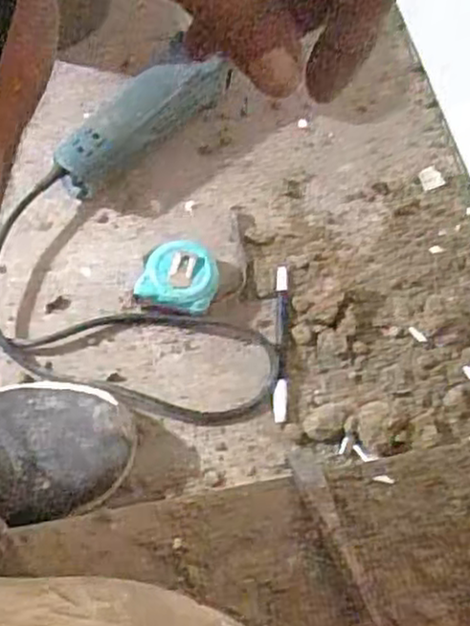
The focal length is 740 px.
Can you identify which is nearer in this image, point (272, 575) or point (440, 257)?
point (272, 575)

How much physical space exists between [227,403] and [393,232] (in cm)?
24.0

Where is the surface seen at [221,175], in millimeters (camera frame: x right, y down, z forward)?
(-13, -136, 731)

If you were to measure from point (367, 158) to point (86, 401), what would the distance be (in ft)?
1.241

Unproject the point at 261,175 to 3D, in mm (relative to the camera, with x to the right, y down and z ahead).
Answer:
(26, -137, 738)

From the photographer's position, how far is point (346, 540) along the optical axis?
20.39 inches

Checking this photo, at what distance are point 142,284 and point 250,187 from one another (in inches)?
6.27

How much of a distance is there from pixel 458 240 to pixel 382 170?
100 millimetres

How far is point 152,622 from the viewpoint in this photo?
1.369 feet

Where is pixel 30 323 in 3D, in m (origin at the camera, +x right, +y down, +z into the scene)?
(-0.179, 0.009, 0.640)

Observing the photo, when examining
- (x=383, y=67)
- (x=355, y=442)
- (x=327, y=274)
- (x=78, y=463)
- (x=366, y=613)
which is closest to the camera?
(x=366, y=613)

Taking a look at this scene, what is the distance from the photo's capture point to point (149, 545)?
0.507m

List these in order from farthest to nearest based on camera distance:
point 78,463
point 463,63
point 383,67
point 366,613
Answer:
1. point 463,63
2. point 383,67
3. point 78,463
4. point 366,613

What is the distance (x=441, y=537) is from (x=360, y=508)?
5.9 cm

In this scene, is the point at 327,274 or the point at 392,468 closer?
the point at 392,468

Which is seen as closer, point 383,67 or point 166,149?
point 166,149

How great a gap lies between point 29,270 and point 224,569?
32.5cm

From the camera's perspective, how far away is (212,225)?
0.712 metres

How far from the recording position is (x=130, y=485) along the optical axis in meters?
0.610

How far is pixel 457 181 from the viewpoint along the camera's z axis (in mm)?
766

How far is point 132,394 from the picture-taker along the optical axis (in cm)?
62.8

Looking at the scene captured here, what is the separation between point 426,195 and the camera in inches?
29.51

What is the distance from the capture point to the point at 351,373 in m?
0.662
